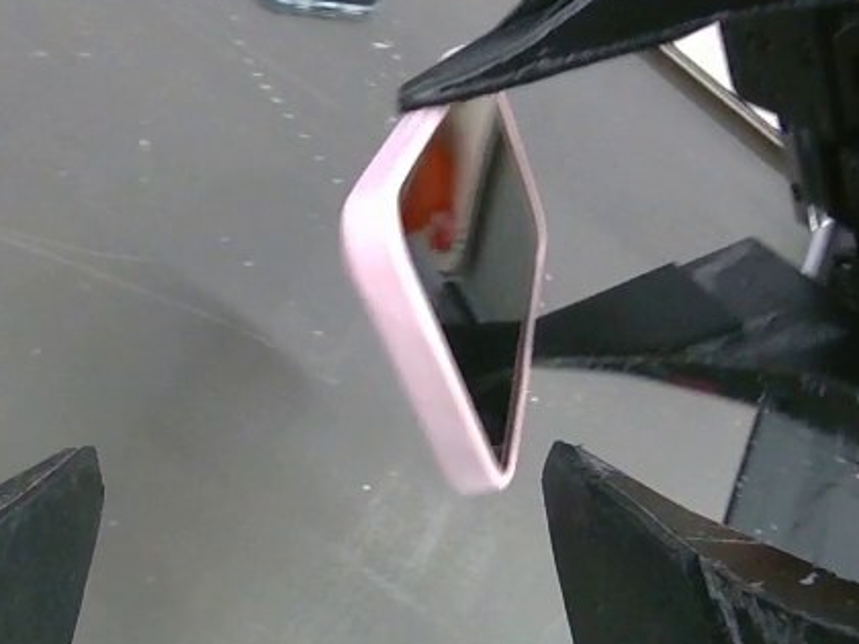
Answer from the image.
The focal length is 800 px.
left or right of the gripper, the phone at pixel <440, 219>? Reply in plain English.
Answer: The phone at pixel <440, 219> is positioned to the gripper's right.
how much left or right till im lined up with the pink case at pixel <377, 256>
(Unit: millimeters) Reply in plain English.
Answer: Measured sideways from the fingers, the position of the pink case at pixel <377, 256> is 11 mm right.
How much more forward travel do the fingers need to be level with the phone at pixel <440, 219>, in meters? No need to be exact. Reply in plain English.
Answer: In the gripper's forward direction, the gap from the tips to the phone at pixel <440, 219> measures 0.06 m.
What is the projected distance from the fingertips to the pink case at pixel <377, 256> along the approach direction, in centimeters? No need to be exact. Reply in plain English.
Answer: Looking down the gripper's axis, the fingertips are behind the pink case at pixel <377, 256> by 3 cm.
